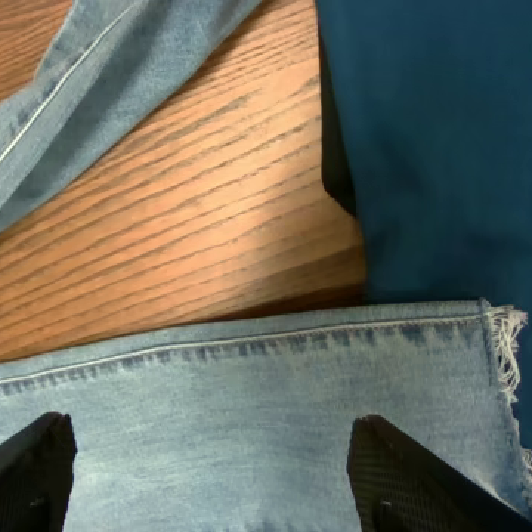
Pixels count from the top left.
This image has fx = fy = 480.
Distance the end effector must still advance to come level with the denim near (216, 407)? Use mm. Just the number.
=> 165
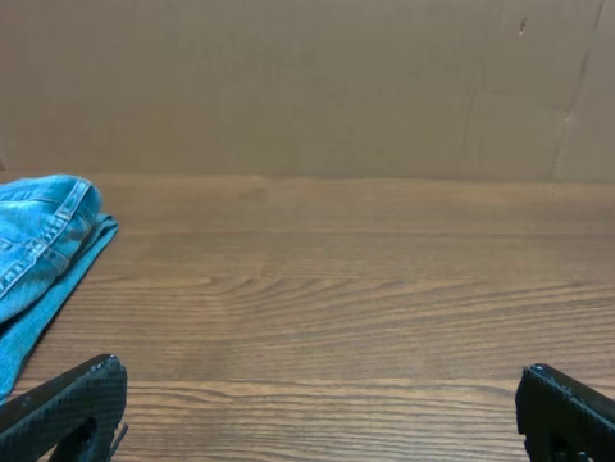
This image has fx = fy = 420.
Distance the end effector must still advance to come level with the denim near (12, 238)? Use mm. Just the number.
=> 244
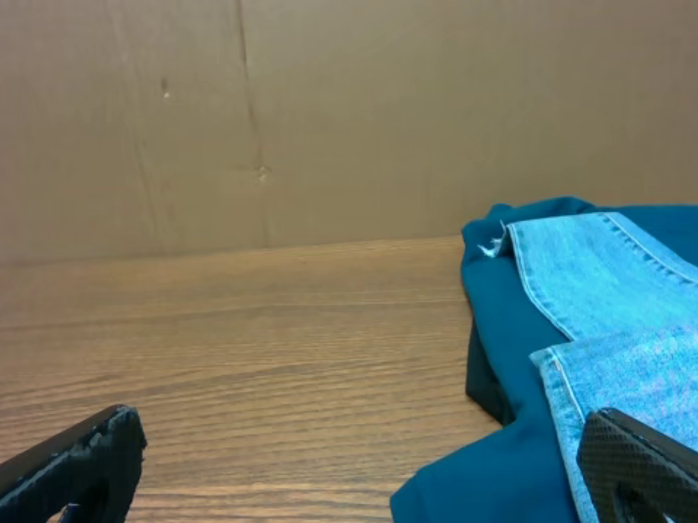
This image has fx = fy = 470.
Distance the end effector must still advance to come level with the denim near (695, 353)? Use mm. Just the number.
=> 162
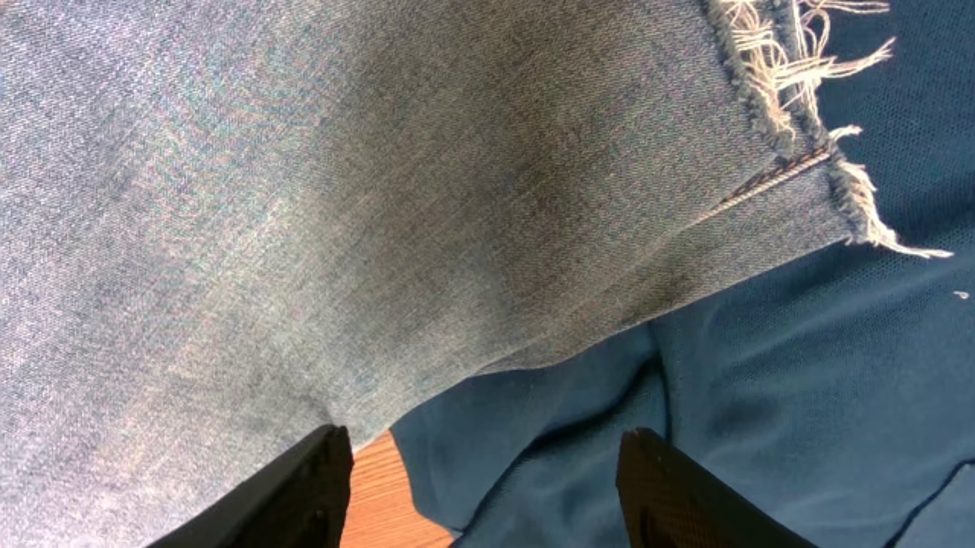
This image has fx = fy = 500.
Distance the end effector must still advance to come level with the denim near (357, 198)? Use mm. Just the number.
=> 72
